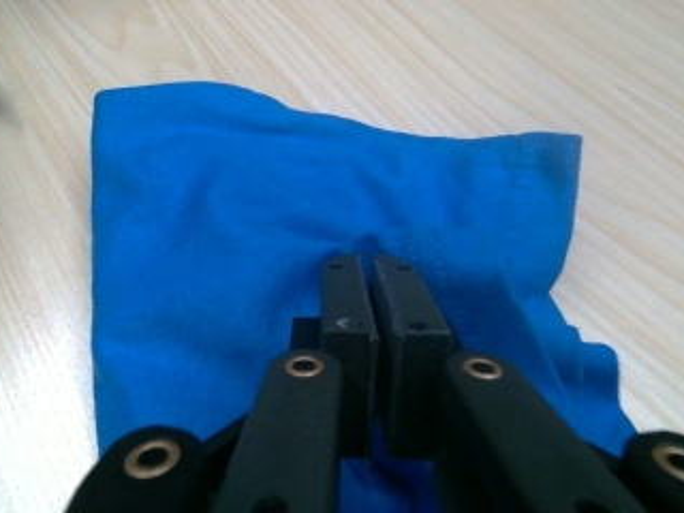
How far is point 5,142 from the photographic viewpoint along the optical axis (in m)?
0.173

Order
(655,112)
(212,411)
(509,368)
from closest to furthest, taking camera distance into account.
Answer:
(509,368) < (212,411) < (655,112)

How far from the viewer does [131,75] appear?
198mm

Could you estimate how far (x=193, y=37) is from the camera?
21.6 centimetres

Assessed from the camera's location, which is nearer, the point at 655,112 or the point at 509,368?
the point at 509,368

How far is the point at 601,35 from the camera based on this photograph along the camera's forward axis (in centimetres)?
24.9

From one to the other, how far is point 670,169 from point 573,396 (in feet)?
0.513

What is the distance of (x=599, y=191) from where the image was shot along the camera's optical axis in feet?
0.624

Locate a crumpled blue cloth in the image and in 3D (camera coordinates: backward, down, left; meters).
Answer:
(293, 204), at (-0.137, -0.015, 0.014)

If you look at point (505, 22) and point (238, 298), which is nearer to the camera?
point (238, 298)

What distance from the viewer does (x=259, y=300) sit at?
0.380 ft

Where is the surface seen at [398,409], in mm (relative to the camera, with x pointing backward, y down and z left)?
(-74, 24, -9)

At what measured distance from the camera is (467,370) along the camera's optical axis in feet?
0.225

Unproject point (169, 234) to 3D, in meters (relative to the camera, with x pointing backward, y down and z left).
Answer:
(-0.129, -0.006, 0.049)

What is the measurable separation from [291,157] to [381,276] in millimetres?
75

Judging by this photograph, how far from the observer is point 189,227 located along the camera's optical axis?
12.9 centimetres

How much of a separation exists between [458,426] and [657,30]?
0.284 m
